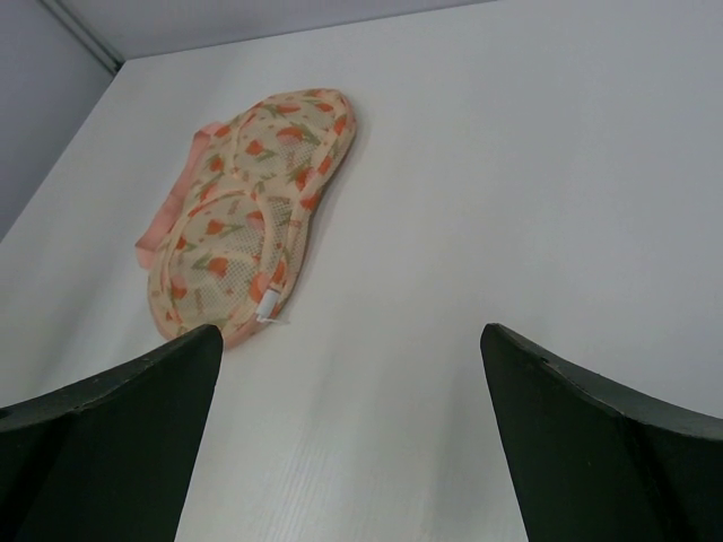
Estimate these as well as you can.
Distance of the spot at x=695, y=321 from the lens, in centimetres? 27.2 centimetres.
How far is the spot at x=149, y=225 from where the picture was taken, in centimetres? 51.8 centimetres.
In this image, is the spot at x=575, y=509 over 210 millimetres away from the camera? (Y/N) N.
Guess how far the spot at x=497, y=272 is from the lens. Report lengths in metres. 0.335 metres.
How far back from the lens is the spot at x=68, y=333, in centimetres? 47.4 centimetres.
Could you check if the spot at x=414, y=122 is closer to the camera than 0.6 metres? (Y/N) Y.
